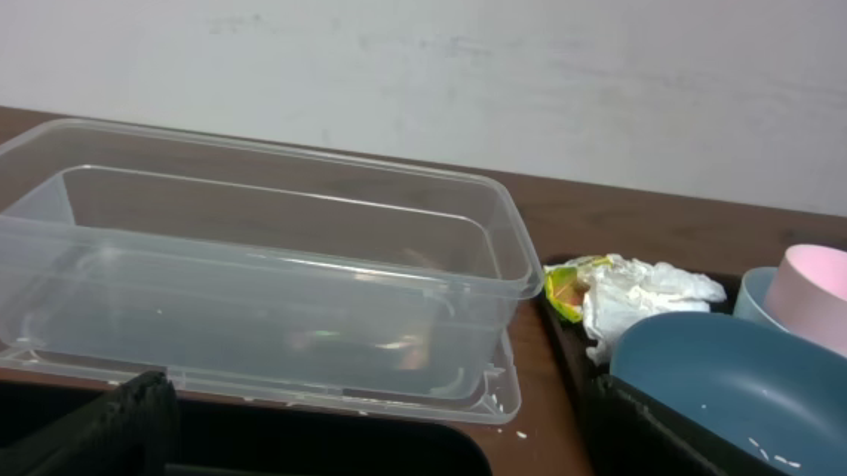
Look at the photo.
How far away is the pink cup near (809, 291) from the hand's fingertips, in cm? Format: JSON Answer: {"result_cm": 35.9}
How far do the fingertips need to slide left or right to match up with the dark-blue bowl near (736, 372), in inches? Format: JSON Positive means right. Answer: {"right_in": 9.6}
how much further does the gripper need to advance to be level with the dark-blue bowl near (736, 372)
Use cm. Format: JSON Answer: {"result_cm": 18.0}
